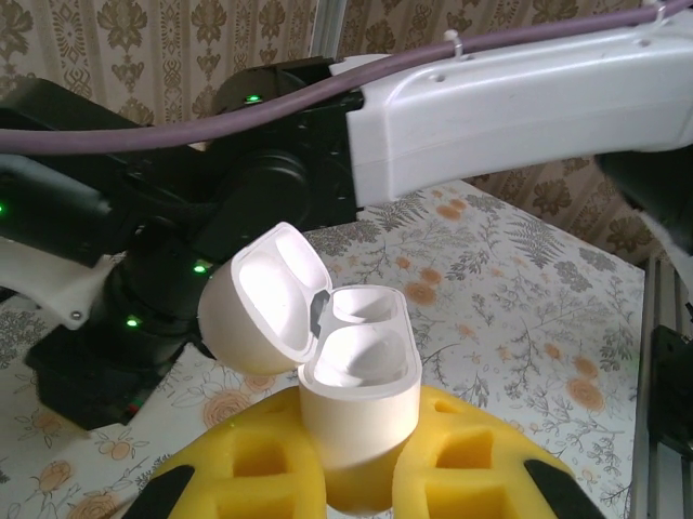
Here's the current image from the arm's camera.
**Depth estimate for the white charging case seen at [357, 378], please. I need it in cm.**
7 centimetres

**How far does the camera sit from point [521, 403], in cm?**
41 centimetres

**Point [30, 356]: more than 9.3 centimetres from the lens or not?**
Yep

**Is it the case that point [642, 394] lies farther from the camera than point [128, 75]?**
Nope

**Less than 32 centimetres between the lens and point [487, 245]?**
Nope

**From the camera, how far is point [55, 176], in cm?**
17 centimetres

